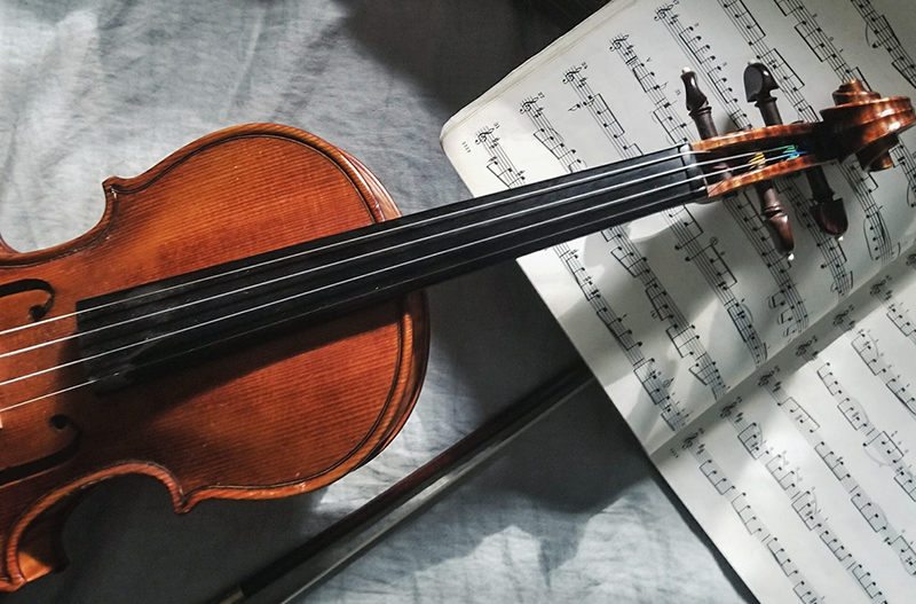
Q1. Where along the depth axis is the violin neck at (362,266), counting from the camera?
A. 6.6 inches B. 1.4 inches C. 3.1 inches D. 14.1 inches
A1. D

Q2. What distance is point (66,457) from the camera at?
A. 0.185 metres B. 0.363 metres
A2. B

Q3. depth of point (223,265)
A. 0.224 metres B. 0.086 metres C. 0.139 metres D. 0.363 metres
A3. D

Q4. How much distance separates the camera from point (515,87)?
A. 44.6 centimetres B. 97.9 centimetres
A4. A

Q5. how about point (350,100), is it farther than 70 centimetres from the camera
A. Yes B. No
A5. B

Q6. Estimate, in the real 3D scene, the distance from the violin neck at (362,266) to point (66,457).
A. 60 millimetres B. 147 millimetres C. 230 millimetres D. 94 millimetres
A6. B

